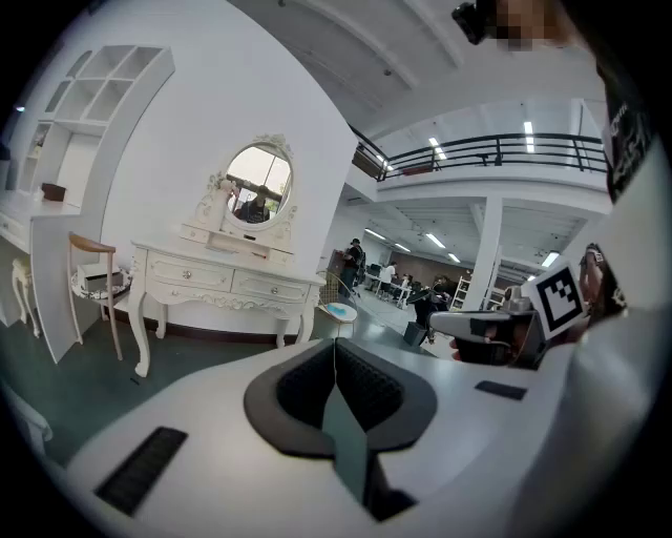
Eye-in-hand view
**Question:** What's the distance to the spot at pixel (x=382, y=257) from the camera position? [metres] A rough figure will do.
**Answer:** The depth is 5.8 m.

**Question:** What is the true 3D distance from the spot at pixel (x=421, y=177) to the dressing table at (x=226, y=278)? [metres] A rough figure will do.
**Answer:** Approximately 3.3 m.

